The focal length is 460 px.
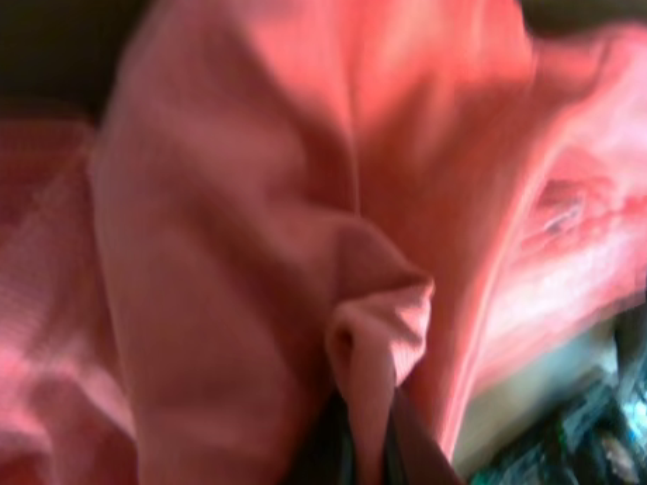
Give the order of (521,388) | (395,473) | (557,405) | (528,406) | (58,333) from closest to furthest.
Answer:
(395,473) < (58,333) < (521,388) < (528,406) < (557,405)

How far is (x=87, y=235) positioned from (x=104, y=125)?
29mm

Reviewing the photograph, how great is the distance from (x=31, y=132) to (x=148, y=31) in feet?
0.119

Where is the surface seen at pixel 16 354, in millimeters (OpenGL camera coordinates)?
(-78, -29, -123)

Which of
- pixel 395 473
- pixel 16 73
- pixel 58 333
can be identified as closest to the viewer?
pixel 395 473

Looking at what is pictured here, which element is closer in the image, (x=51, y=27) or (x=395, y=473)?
(x=395, y=473)

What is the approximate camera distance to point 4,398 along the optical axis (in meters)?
0.126

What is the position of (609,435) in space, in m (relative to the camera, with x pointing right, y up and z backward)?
(0.350, -0.236, -0.521)

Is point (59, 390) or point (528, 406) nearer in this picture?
point (59, 390)

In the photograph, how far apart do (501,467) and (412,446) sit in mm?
499

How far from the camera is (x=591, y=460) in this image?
481 millimetres

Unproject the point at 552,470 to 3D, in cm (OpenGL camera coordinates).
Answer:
(25.9, -25.8, -48.8)

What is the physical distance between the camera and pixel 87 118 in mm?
118

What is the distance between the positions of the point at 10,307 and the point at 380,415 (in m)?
0.098

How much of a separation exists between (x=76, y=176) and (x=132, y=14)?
0.042 metres

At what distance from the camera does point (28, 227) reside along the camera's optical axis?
11.8cm

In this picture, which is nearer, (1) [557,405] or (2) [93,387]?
(2) [93,387]

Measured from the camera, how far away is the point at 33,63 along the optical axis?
0.108 meters

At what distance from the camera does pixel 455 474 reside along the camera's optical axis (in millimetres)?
59

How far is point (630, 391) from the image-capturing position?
56.9 cm

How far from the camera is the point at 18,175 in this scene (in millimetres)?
113

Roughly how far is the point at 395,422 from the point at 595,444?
568 millimetres

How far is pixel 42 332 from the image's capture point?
0.125 meters
